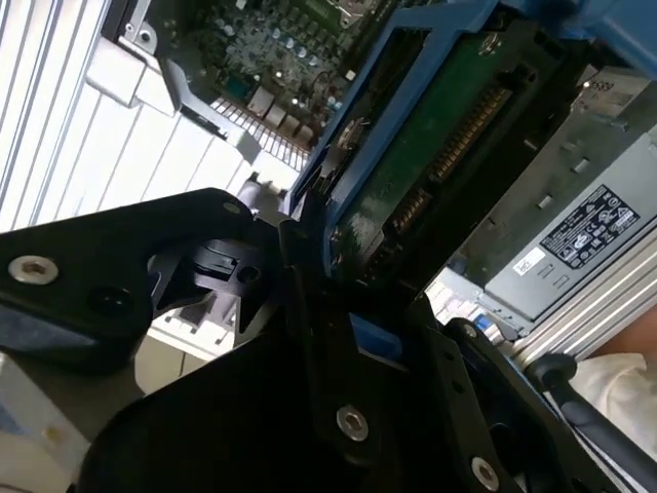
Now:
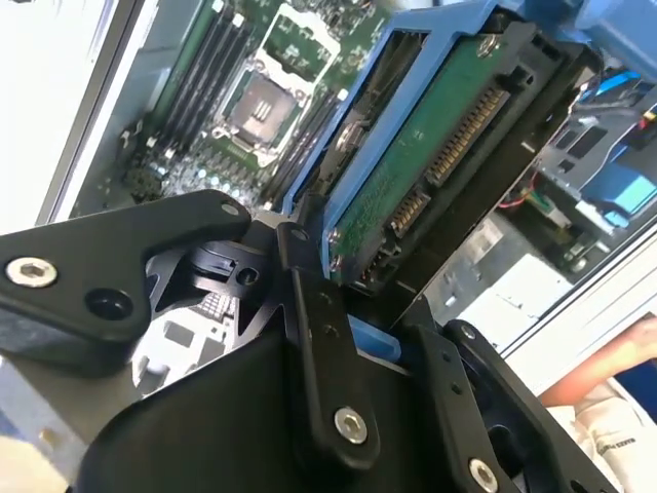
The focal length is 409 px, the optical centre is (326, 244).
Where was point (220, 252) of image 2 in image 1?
moved
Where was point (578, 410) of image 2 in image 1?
[648, 359]
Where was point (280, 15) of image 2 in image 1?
out of view
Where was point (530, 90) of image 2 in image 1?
moved
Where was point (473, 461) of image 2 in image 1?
on the gripper
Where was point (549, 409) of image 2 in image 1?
[621, 356]
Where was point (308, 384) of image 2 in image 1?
on the gripper
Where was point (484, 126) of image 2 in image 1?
moved
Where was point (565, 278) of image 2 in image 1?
out of view
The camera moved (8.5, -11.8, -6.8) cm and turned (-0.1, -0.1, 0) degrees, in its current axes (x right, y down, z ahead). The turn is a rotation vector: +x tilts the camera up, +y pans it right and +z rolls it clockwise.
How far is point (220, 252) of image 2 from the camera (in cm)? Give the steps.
In image 1: it moved, so can't triangulate
Depth ≈ 10.4 cm
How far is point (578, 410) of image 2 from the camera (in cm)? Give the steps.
In image 1: (648, 359)
Lens distortion: small
With the camera's turn undone = (648, 359) rotated by (0.1, 0.1, 0) degrees = (649, 358)
Parallax in x = 649 − 578 = 71 px
Pixels from centre = 649 − 326 = 323 px
Depth = (focal length × move right − pixels from centre × move ahead) / parallax = (409 × 8.5 − 323 × (-6.8)) / 71 = (3476.5 − (-2196.4)) / 71 = 5672.9 / 71 = 79.9 cm
